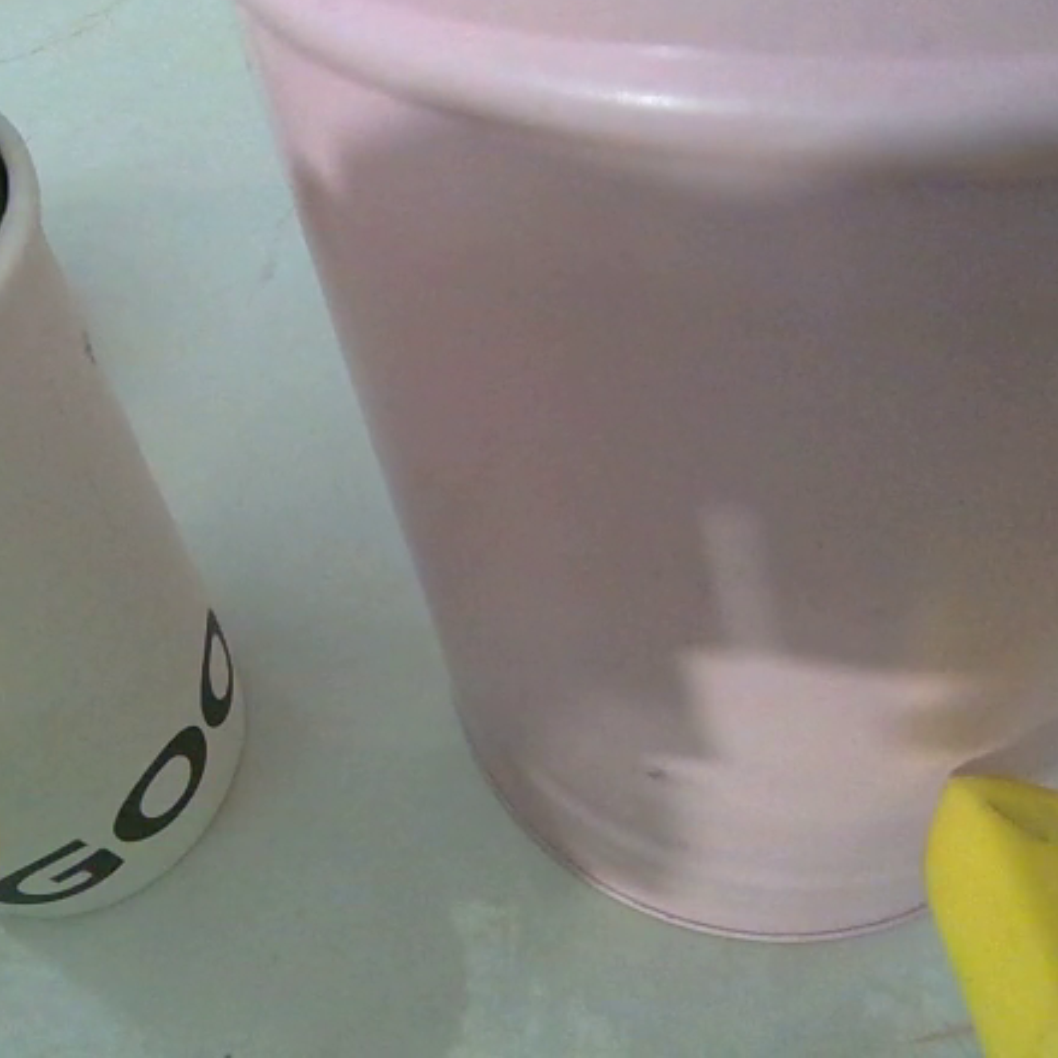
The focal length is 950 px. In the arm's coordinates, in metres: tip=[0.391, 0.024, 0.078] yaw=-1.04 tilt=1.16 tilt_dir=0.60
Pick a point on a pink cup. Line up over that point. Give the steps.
Pink cup: pixel (761, 434)
Where the gripper would land: (514, 967)
Error right in the image ≈ 0.026 m
Error up in the image ≈ 0.007 m
Image right, in the arm's axes = (cos(yaw), sin(yaw)) = (cos(-1.04), sin(-1.04)) = (0.506, -0.862)
Image up, in the arm's axes = (-sin(yaw), cos(yaw)) = (0.862, 0.506)
Move = error right * image right + error up * image up = 0.026 * (0.506, -0.862) + 0.007 * (0.862, 0.506) = (0.019, -0.019) m
Target = tip + move = (0.391, 0.024) + (0.019, -0.019) = (0.410, 0.005) m
Distance to move = sqrt(0.019^2 + (-0.019)^2) = 0.027 m
Lined up before the move (within 0.02 m)? 0.027 >= 0.02, so no
